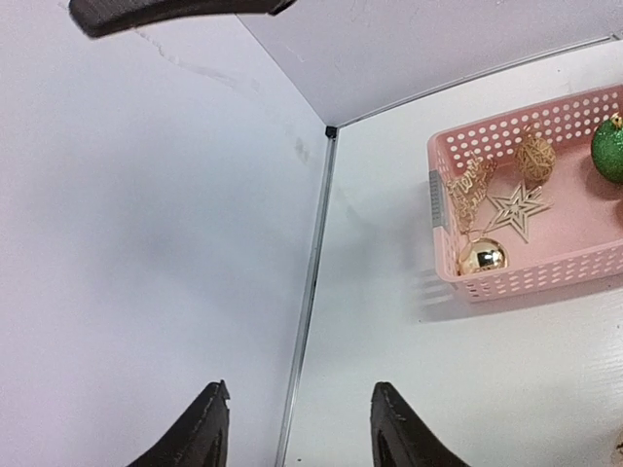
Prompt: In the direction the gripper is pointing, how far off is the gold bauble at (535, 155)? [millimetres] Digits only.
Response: 267

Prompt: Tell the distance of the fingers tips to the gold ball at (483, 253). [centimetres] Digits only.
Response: 28.7

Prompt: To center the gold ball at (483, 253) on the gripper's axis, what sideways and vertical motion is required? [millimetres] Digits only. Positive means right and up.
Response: 187, -68

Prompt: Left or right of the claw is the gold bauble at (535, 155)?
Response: right

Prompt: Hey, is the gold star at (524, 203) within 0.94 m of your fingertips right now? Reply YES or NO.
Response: YES

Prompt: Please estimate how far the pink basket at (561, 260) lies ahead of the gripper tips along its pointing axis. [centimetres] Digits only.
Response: 12.8

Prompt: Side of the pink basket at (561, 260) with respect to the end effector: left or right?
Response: right

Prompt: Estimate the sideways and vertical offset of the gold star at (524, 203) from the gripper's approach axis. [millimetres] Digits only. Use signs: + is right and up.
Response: 272, -33

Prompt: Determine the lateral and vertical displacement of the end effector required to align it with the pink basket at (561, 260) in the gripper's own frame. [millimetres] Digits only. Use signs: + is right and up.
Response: 220, -32

